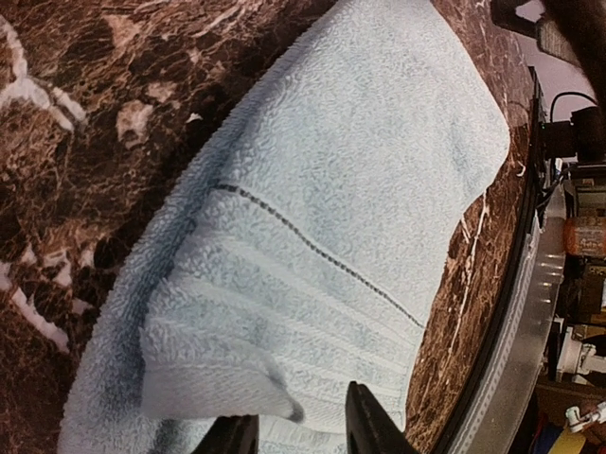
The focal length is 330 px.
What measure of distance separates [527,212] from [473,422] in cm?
29.1

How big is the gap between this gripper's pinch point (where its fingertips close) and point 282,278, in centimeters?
4.1

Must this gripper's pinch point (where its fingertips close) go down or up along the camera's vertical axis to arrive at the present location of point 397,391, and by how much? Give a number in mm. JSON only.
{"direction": "down", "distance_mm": 40}

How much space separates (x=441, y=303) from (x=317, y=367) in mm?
137

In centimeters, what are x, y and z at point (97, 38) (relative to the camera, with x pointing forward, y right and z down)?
(8.4, -6.8, -6.5)

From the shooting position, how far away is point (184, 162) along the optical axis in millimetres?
107

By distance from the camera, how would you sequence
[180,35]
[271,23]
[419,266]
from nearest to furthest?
[180,35], [271,23], [419,266]

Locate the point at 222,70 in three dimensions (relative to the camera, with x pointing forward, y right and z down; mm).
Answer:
(114, -28, -61)

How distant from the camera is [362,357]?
0.471ft

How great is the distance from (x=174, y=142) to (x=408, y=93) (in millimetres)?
112

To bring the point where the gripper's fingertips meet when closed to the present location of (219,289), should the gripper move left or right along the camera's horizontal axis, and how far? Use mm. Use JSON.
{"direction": "left", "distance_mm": 24}

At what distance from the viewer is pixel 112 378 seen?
7.6cm

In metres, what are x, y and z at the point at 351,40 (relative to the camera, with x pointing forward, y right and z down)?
(0.119, 0.024, -0.079)

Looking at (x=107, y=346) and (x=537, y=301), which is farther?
(x=537, y=301)

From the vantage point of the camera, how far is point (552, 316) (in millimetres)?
612

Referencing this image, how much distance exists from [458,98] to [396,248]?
0.106m

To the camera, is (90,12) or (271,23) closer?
(90,12)

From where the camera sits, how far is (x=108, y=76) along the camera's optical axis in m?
0.089

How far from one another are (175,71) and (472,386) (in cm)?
36.9

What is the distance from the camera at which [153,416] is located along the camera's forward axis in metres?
0.072

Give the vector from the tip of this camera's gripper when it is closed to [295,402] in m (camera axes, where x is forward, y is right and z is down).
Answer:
(0.021, -0.002, 0.013)

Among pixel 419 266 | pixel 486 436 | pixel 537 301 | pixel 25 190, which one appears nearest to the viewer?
pixel 25 190

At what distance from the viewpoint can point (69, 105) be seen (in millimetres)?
82

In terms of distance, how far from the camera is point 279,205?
0.103 meters

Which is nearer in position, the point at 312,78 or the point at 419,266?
the point at 312,78

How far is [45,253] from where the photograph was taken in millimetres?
80

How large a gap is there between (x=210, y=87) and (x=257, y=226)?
0.058m
